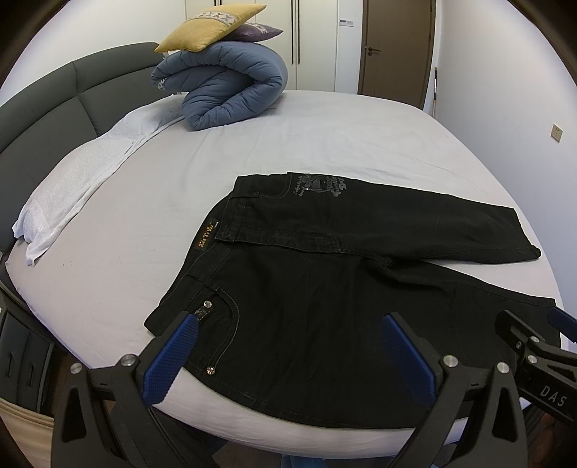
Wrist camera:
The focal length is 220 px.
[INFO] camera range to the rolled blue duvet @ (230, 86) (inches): 27
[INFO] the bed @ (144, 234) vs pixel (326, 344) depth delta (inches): 6
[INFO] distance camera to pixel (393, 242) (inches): 12
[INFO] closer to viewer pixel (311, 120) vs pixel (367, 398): pixel (367, 398)
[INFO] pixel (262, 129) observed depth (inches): 26
